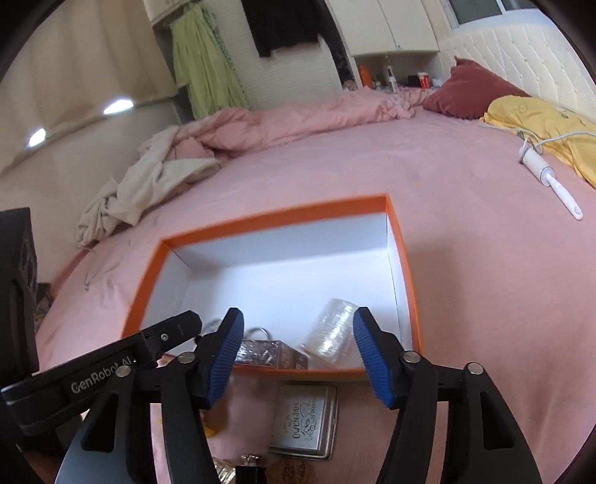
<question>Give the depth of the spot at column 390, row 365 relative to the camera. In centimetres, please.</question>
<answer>I'd say 7.0 cm.</answer>
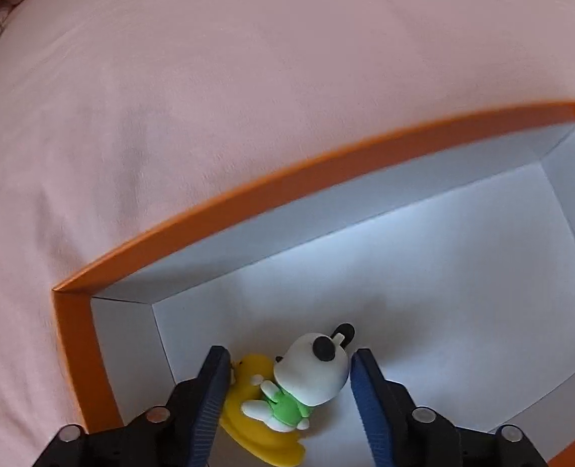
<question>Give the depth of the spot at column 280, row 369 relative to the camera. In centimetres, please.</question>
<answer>I'd say 10.1 cm.</answer>
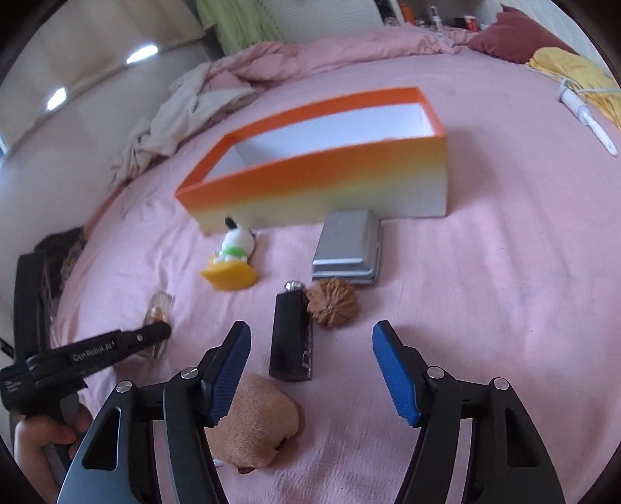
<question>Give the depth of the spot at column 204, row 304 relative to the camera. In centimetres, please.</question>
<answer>I'd say 18.9 cm.</answer>
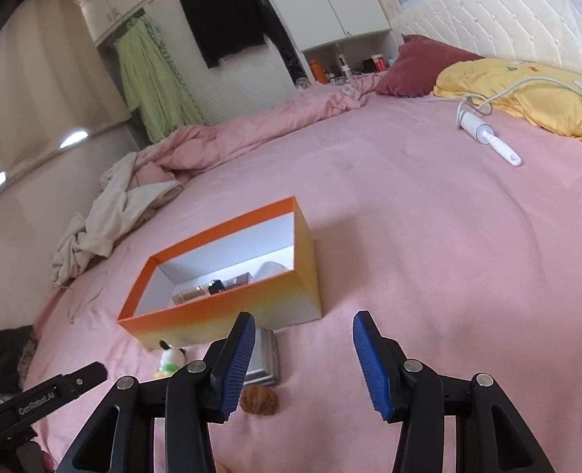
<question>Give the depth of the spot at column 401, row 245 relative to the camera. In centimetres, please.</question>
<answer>I'd say 24.0 cm.</answer>
